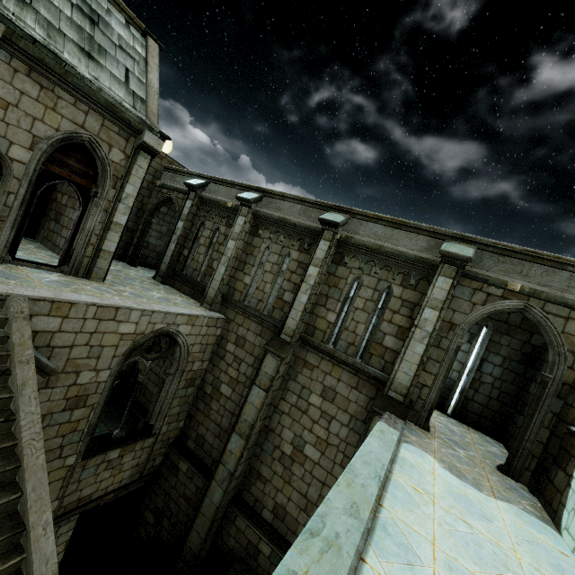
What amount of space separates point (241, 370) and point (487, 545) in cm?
800

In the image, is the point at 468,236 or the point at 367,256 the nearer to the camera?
the point at 468,236

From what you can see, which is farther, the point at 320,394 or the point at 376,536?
the point at 320,394

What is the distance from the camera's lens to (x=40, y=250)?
9.92 meters

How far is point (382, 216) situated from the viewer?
893cm

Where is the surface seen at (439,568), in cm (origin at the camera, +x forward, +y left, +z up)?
(312, -165, -305)

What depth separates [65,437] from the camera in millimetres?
7457

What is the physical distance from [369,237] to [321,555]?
26.1 ft

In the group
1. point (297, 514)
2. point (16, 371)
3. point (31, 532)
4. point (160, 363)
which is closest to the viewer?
point (31, 532)

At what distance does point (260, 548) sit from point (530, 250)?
11.3 metres

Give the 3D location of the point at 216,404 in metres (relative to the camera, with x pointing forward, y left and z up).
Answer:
(10.77, 2.64, -4.39)

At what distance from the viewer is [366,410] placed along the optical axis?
8406 mm

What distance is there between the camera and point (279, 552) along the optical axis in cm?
853

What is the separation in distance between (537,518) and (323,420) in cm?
503

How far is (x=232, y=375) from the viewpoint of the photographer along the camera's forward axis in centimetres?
1069

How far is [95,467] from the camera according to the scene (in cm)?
860

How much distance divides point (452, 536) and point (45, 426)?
8.61m

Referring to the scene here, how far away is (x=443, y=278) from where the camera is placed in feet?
25.4

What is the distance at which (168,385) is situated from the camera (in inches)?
400

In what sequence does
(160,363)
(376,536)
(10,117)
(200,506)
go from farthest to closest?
1. (160,363)
2. (200,506)
3. (10,117)
4. (376,536)

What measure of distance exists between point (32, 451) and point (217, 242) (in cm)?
891

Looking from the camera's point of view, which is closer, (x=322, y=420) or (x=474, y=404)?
(x=322, y=420)

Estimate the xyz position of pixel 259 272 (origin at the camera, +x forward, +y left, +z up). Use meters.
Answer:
(11.18, 1.10, 0.58)
